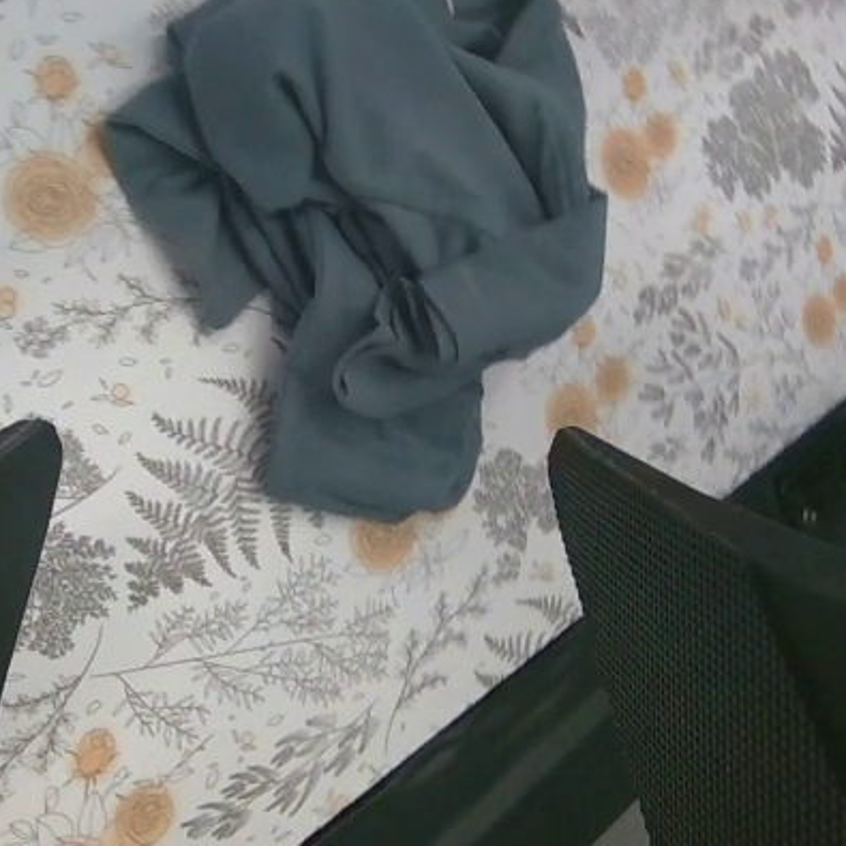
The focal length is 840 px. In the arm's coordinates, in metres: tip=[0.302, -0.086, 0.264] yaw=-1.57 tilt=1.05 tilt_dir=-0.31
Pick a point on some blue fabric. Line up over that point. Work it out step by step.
Blue fabric: pixel (356, 148)
Going straight down, the gripper lands at: (37, 428)
Gap right in the image ≈ 0.114 m
Gap up in the image ≈ 0.121 m
Image right, in the arm's axes = (cos(yaw), sin(yaw)) = (cos(-1.57), sin(-1.57)) = (0.001, -1.000)
Image up, in the arm's axes = (-sin(yaw), cos(yaw)) = (1.000, 0.001)
Move = gap right × image right + gap up × image up = 0.114 × (0.001, -1.000) + 0.121 × (1.000, 0.001) = (0.121, -0.114) m
Goal = tip + move = (0.302, -0.086) + (0.121, -0.114) = (0.423, -0.200) m
Length of the move = √(0.121² + (-0.114)²) = 0.166 m
Lined up before moving (within 0.02 m)? 0.166 ≥ 0.02, so no
